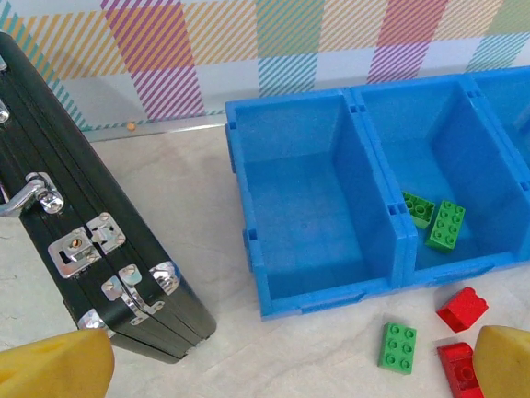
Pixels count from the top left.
Q1. After a pan to centre the black case at column 84, row 219 that stops halfway, on which side of centre does the black case at column 84, row 219 remain, left or right?
A1. left

Q2. If someone blew on the black case at column 84, row 219 from the side facing away from the middle of the photo, which way would it drift in the image, right or left?
A2. right

